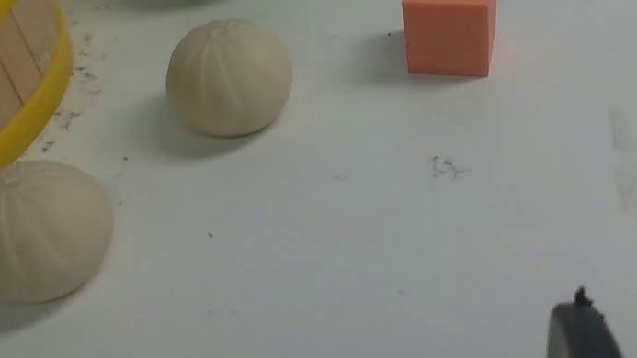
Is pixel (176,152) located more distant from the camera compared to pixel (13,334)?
yes

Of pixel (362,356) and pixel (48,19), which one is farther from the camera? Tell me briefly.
That's pixel (48,19).

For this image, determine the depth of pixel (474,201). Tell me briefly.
Close to 29.2 centimetres.

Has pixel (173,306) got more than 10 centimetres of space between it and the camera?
yes

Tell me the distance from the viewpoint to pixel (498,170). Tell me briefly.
Pixel (498,170) sits about 30.1 centimetres away.

